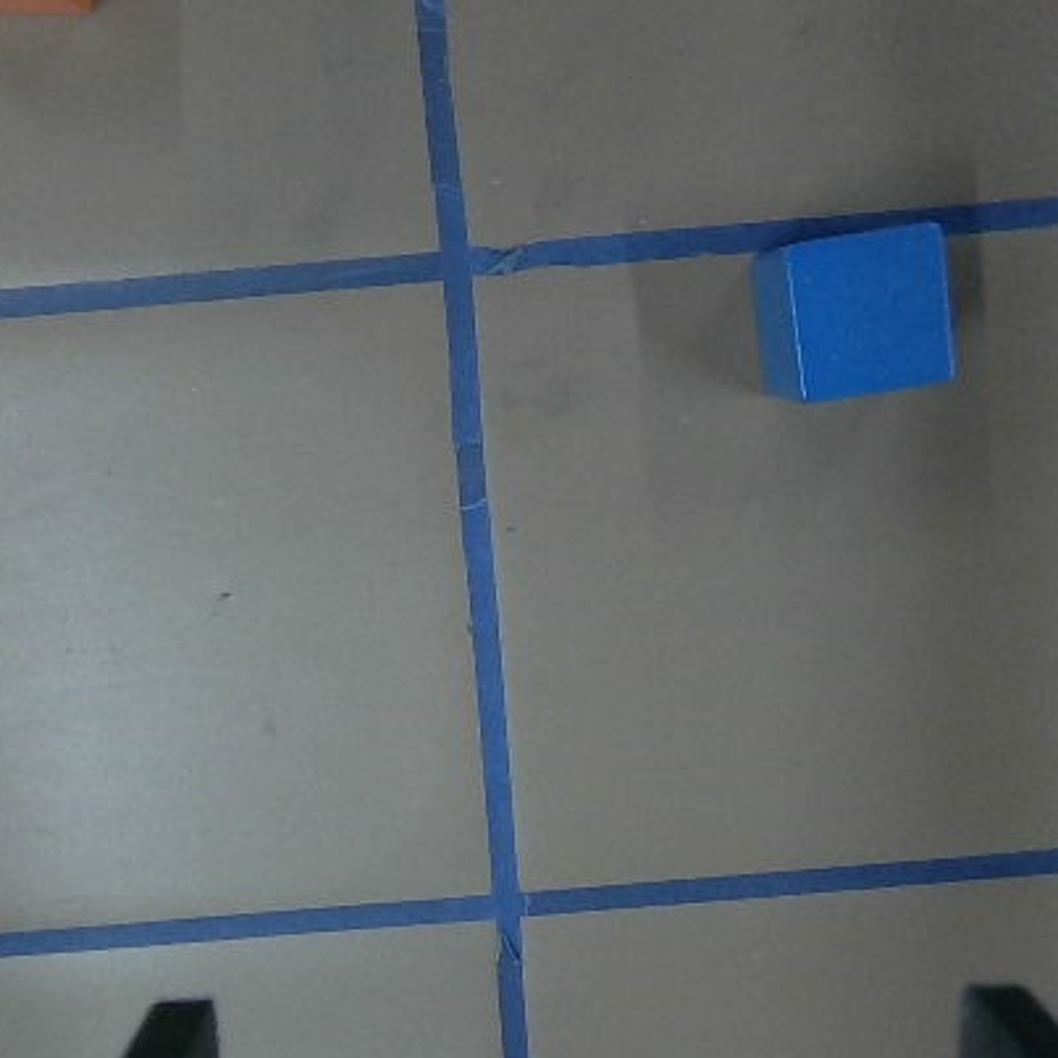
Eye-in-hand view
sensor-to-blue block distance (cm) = 38.0
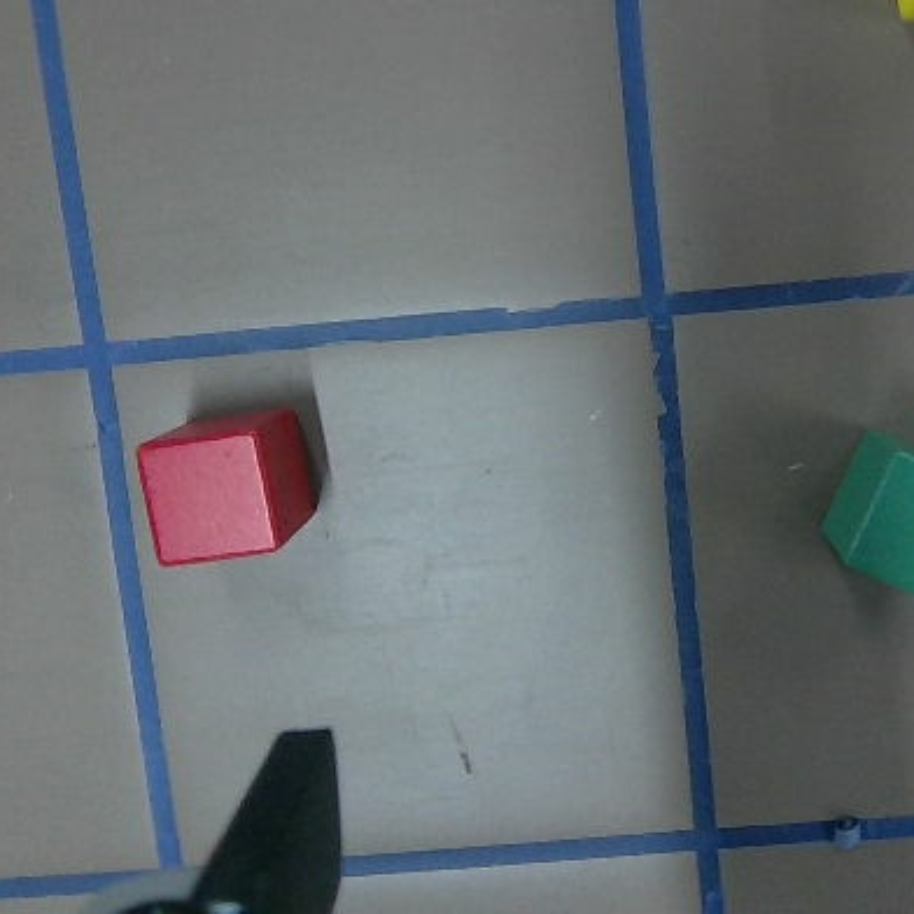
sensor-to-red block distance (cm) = 41.6
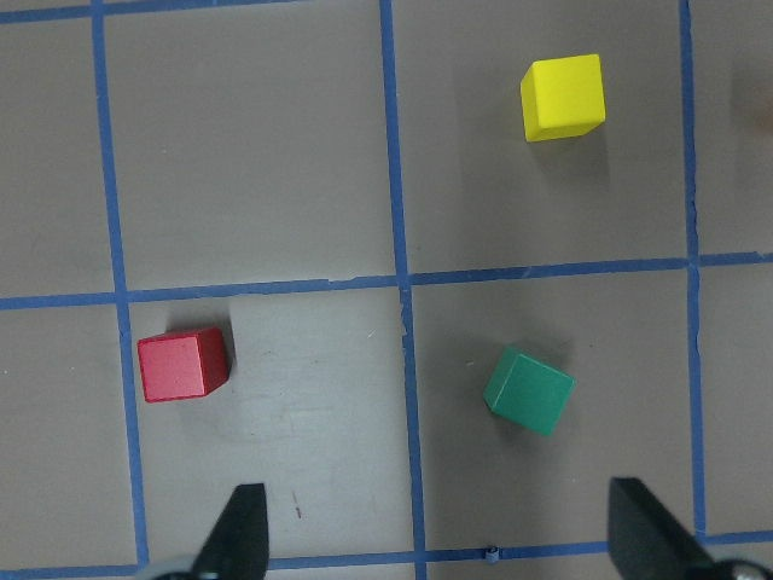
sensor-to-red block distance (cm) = 42.9
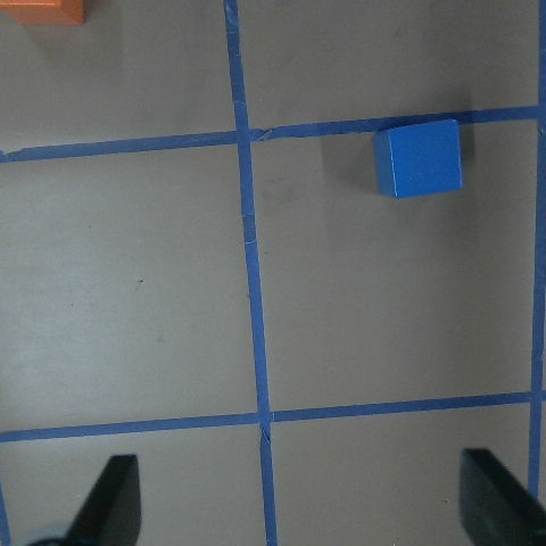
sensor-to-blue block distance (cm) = 37.4
